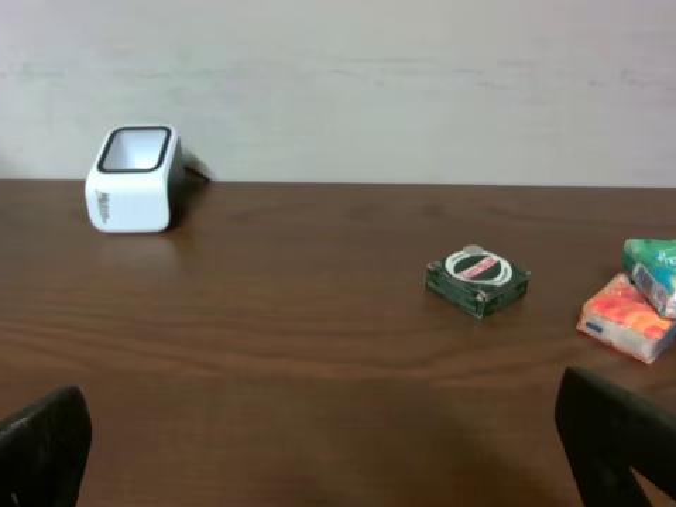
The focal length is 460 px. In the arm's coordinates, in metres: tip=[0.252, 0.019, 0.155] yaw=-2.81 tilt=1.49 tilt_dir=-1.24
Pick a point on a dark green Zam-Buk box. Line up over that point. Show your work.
Dark green Zam-Buk box: pixel (474, 277)
Where the gripper would land: below the image
Gap right in the image ≈ 0.134 m
Gap up in the image ≈ 0.261 m
Image right, in the arm's axes = (cos(yaw), sin(yaw)) = (cos(-2.81), sin(-2.81)) = (-0.946, -0.326)
Image up, in the arm's axes = (-sin(yaw), cos(yaw)) = (0.326, -0.946)
Move = gap right × image right + gap up × image up = 0.134 × (-0.946, -0.326) + 0.261 × (0.326, -0.946) = (-0.042, -0.291) m
Target = tip + move = (0.252, 0.019) + (-0.042, -0.291) = (0.210, -0.272) m
Distance to move = √((-0.042)² + (-0.291)²) = 0.294 m
Lined up already (within 0.02 m)? 0.294 ≥ 0.02, so no
